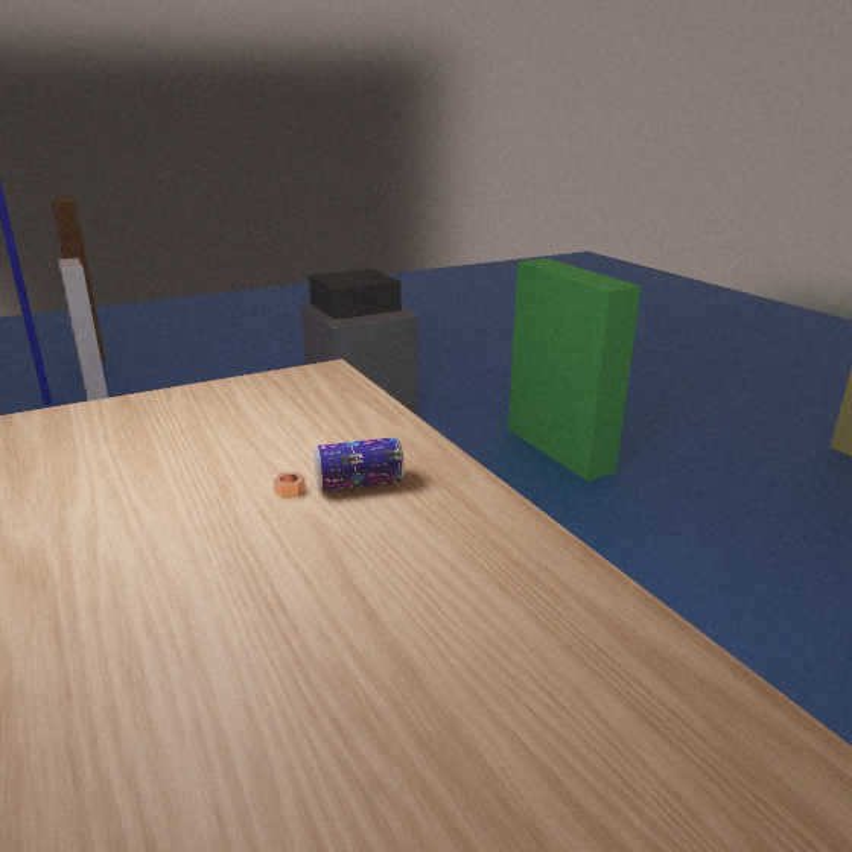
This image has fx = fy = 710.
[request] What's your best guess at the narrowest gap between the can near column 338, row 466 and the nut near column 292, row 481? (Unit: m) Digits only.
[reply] 0.016
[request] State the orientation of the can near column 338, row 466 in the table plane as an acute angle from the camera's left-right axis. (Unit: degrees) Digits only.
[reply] 15
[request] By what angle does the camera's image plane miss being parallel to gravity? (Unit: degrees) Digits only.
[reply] 25
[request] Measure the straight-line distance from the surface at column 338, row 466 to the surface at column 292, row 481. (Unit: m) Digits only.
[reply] 0.085
